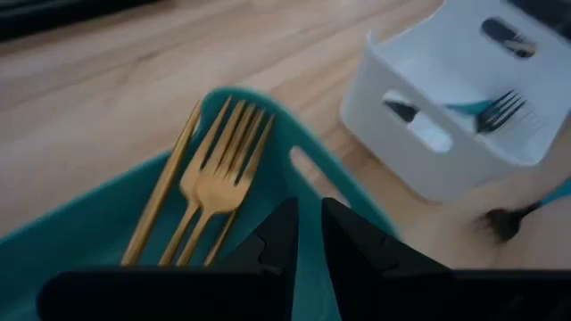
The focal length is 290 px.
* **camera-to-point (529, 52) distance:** 11.1 in
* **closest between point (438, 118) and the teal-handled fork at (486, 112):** point (438, 118)
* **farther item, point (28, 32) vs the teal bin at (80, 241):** point (28, 32)
